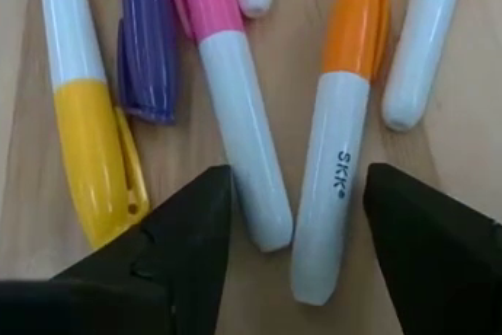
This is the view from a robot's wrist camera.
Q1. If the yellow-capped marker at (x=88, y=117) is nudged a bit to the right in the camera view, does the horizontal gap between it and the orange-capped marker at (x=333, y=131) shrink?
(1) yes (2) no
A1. 1

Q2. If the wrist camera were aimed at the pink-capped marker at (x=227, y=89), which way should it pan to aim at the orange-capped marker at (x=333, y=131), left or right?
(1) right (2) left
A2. 1

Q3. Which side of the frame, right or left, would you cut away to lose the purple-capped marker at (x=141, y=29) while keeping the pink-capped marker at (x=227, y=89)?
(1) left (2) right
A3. 1

